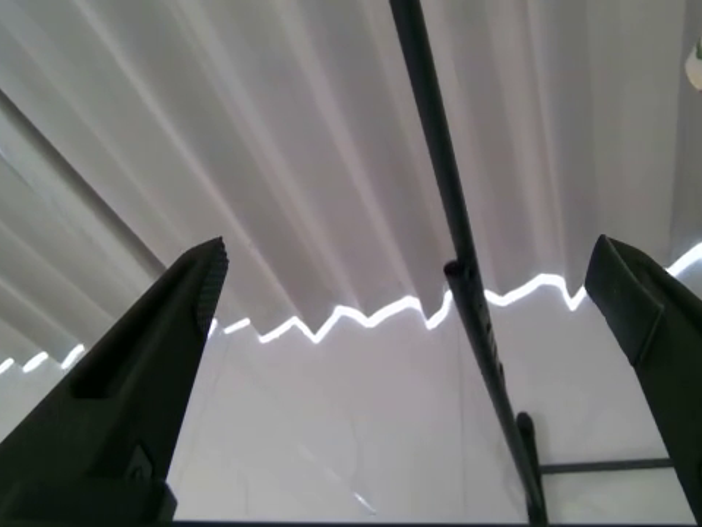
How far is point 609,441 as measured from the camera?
100.3 centimetres

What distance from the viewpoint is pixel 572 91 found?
37.72 inches

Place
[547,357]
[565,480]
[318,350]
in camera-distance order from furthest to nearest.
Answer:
[318,350], [547,357], [565,480]

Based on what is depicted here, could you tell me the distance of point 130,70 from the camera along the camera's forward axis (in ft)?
3.305

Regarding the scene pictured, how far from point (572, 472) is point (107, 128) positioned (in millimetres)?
1287

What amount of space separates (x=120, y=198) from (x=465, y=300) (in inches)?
43.12

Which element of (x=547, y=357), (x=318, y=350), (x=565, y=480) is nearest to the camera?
(x=565, y=480)

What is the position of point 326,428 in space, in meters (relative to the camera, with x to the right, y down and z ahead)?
(-0.064, 0.436, 1.257)

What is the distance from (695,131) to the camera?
99.9 cm

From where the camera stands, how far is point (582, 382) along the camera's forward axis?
1105 millimetres

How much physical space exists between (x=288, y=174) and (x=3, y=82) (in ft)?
2.102

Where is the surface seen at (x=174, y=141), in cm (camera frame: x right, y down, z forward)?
(-41.2, -28.6, 112.4)

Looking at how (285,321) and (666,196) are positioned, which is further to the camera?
(285,321)

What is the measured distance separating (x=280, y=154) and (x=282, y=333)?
623 mm

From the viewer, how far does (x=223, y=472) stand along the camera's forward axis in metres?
1.274

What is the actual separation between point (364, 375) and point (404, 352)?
128 millimetres

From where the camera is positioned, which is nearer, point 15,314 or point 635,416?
point 635,416

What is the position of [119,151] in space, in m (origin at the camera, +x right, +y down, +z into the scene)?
(-0.556, -0.269, 1.157)

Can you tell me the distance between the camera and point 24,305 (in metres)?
1.655

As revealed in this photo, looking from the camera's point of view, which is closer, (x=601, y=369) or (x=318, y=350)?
(x=601, y=369)

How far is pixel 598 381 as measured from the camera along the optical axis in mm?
1095

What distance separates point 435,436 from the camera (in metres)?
1.143

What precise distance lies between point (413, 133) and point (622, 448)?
81.9cm
